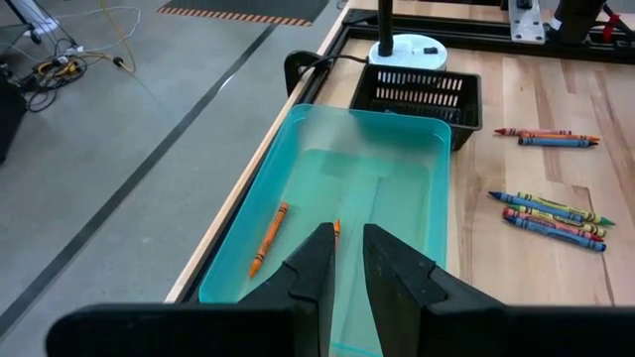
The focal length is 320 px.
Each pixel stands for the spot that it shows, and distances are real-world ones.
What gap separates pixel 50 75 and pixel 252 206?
2707 millimetres

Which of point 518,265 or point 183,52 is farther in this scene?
point 183,52

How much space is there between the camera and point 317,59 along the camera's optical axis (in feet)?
1.692

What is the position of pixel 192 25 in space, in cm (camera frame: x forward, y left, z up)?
(260.3, 104.0, 127.6)

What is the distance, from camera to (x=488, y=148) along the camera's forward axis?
0.412m

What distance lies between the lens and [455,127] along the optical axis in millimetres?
368

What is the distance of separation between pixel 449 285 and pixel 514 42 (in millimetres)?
604

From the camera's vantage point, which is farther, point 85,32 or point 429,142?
point 85,32

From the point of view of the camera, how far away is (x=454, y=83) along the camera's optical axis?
0.436m

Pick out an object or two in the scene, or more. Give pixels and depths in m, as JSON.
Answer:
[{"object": "teal tray", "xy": [409, 159], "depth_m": 0.402}]

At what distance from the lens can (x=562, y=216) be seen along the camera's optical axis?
33.5 centimetres

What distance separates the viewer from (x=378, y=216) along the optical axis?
0.359m

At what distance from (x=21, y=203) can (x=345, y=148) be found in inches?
72.85

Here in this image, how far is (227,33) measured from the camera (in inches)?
97.47

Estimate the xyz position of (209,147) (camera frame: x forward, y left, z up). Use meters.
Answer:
(1.675, 0.577, 0.179)

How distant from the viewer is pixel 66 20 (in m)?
2.818

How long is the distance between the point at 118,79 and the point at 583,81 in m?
2.520

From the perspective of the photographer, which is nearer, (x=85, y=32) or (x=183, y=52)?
(x=183, y=52)
